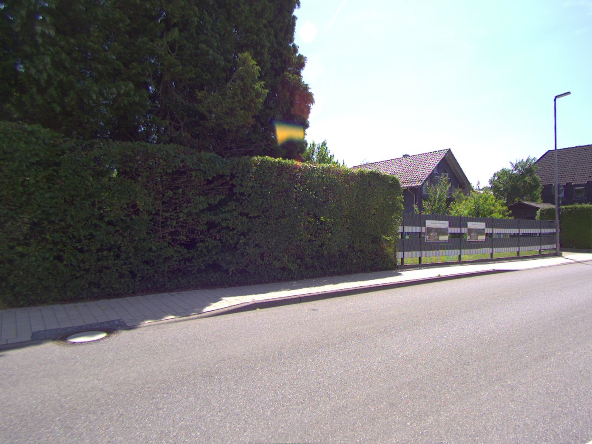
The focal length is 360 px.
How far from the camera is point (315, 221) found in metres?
9.36

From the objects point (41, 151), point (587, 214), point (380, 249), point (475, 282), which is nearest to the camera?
point (41, 151)

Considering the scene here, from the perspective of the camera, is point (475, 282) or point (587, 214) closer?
point (475, 282)

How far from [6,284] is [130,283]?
1.85 m

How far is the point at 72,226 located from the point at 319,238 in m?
5.53

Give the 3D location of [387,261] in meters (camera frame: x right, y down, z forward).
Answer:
(2.84, 1.19, 11.33)

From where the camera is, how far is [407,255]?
521 inches

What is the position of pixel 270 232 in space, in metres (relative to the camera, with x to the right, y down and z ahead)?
(-0.59, 0.24, 8.47)

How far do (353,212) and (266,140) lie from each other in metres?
3.04

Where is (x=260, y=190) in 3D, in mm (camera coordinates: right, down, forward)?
(-802, -679, 8185)

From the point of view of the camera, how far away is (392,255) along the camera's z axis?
1149cm

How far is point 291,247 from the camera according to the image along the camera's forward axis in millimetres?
9412

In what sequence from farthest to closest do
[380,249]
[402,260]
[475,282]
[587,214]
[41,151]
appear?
[587,214] → [402,260] → [380,249] → [475,282] → [41,151]

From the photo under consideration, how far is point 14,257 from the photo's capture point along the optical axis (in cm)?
564

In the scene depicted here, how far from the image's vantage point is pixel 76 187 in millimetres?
6052

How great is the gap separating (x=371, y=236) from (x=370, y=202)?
102 centimetres

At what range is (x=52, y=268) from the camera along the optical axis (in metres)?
5.97

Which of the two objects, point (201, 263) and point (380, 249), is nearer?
point (201, 263)

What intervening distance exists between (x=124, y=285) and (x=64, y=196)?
1.82 metres

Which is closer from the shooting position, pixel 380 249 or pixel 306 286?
pixel 306 286

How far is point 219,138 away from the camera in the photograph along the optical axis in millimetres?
9162

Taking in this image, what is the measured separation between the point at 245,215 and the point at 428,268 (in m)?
5.95

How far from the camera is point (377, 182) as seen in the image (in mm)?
10702
